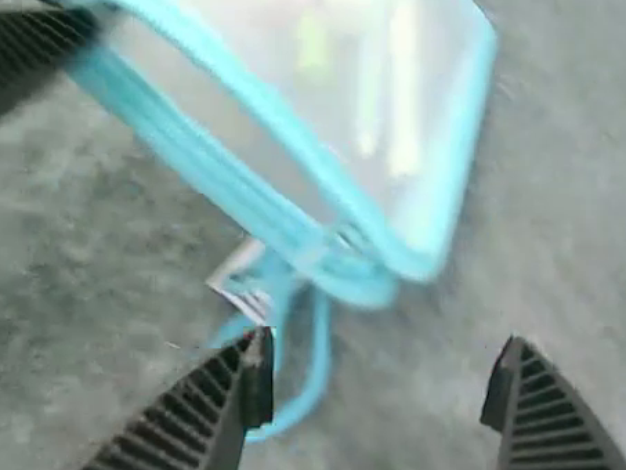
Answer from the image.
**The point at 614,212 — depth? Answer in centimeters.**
30.3 cm

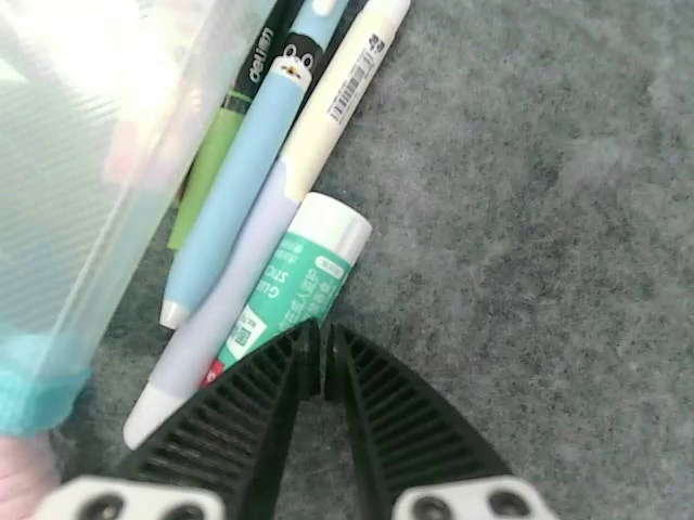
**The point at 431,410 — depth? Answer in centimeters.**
9.7 cm

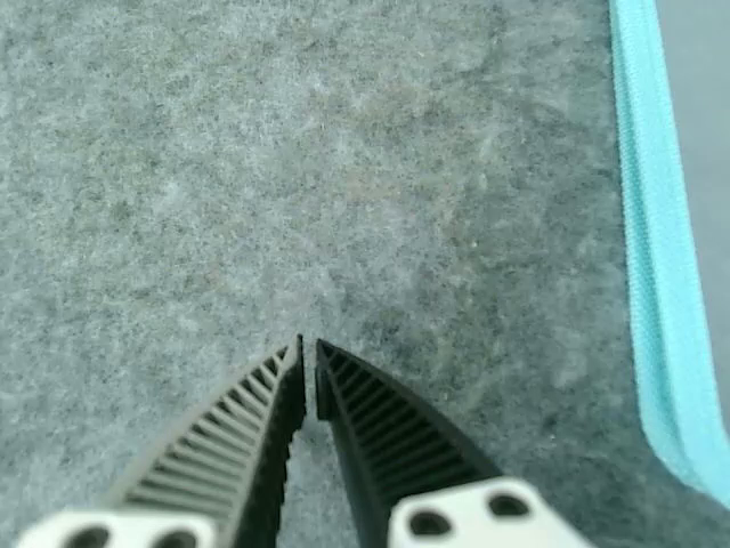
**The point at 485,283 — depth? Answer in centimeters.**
15.1 cm

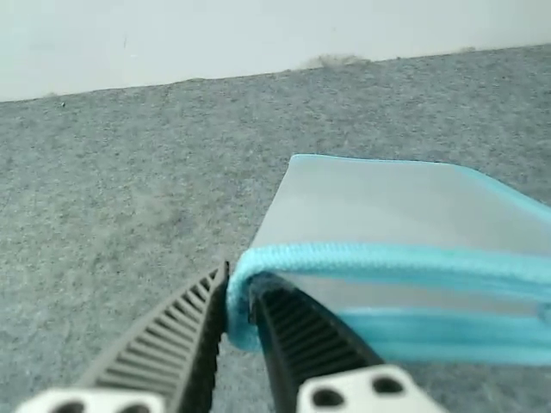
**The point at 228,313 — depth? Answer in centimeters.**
11.7 cm

